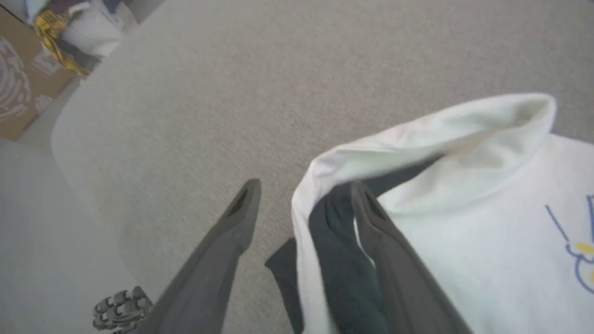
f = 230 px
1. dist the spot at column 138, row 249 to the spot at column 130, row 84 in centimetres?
24.5 centimeters or so.
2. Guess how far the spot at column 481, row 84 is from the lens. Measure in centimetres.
I'd estimate 17.8 centimeters.
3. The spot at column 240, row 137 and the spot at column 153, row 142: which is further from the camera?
The spot at column 153, row 142.
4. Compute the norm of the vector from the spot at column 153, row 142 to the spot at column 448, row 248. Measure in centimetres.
roughly 29.7 centimeters
